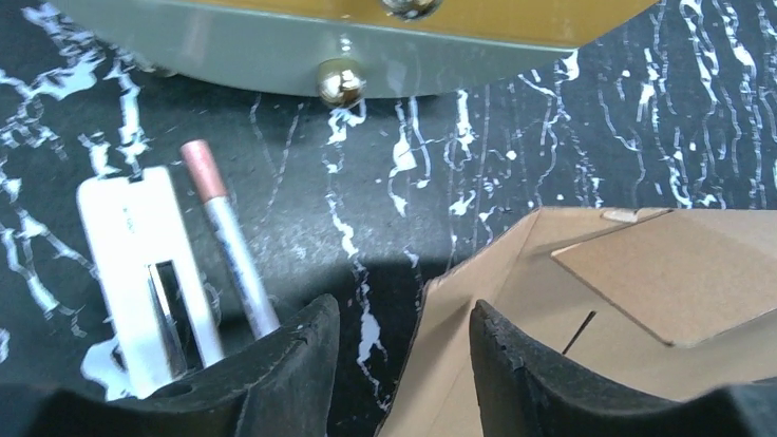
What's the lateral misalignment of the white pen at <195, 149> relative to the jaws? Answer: Left 10 centimetres.
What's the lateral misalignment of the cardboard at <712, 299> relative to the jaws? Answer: Right 9 centimetres.
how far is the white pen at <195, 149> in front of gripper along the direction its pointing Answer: 10 centimetres.
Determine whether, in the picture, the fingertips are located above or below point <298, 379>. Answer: Above.
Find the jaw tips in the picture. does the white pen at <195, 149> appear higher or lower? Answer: Higher.
